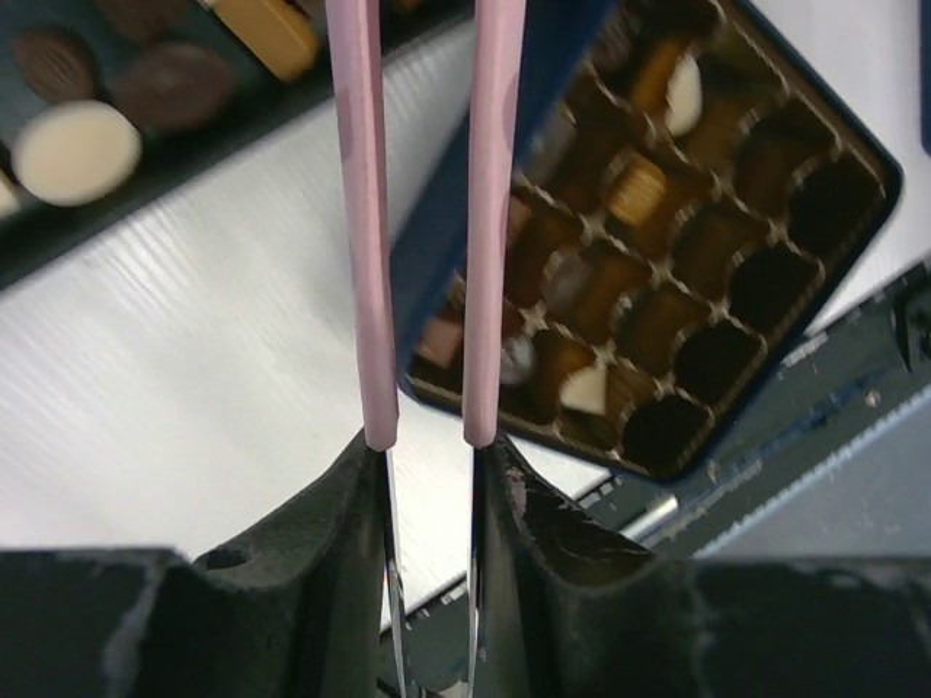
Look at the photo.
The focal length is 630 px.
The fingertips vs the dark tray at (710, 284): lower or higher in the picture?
lower
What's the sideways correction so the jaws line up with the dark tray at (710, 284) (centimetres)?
right by 12.6cm
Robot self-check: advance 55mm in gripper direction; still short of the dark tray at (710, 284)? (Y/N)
Y
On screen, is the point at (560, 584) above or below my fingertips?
below
